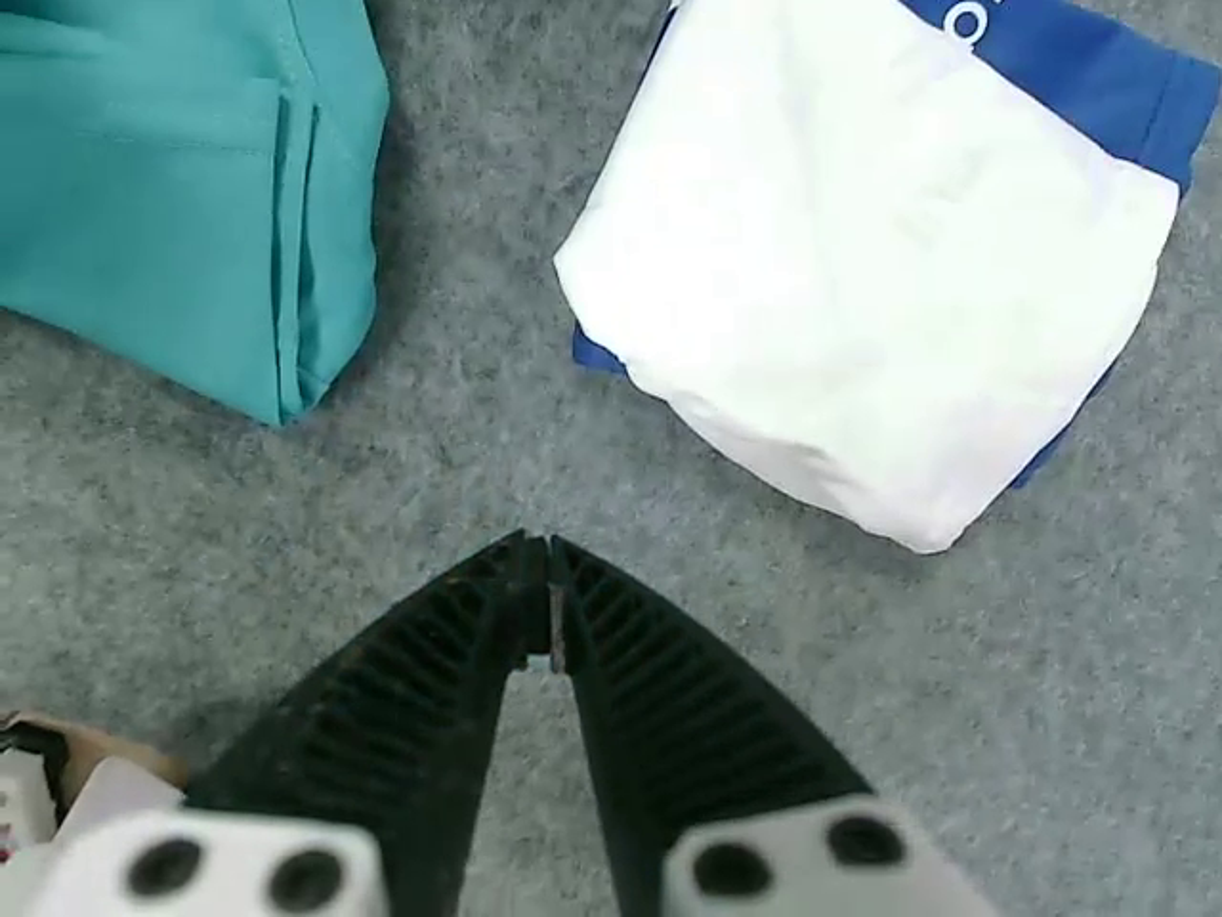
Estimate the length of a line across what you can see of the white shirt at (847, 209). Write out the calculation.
True size ~ 16.3 cm
Opposite edges: (630, 110), (1129, 339)
Size in the image = sqrt((1129 - 630)**2 + (339 - 110)**2) = 549 px
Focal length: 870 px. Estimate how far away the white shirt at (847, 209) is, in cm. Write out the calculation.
Distance = focal length * true size / size in the image = 870 * 16.3 / 549 = 25.8 cm
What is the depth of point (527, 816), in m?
0.295
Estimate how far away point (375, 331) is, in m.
0.253
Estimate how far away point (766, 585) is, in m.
0.299
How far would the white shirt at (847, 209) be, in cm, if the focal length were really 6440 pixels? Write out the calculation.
Distance = focal length * true size / size in the image = 6440 * 16.3 / 549 = 191.2 cm
